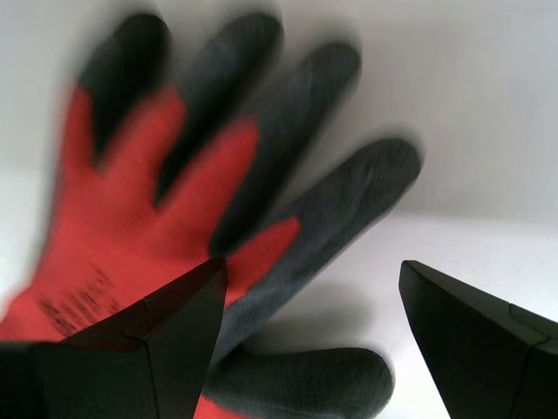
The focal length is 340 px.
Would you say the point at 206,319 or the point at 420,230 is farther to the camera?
the point at 420,230

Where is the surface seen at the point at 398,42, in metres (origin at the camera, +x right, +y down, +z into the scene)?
(0.038, -0.057, 0.113)

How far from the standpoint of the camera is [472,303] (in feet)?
0.240

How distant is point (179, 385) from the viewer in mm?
70

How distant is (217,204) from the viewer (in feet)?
0.365

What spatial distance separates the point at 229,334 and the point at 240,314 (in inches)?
0.42

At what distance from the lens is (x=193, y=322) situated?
3.03 inches

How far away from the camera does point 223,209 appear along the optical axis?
0.367 ft

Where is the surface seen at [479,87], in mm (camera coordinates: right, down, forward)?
(65, -42, 112)

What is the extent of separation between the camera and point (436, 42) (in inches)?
4.39

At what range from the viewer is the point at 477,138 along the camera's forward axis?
0.116 metres

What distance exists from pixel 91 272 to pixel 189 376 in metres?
0.075

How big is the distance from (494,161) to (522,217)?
0.023 meters

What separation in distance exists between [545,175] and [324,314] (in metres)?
0.095

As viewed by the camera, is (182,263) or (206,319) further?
(182,263)

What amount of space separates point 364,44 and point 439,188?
0.188 ft

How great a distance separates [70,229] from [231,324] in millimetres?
71

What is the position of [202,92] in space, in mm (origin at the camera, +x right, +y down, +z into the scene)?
(-27, -39, 109)

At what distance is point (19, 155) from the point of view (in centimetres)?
14.4

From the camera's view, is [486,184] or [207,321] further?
[486,184]

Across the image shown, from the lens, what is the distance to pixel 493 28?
0.354ft
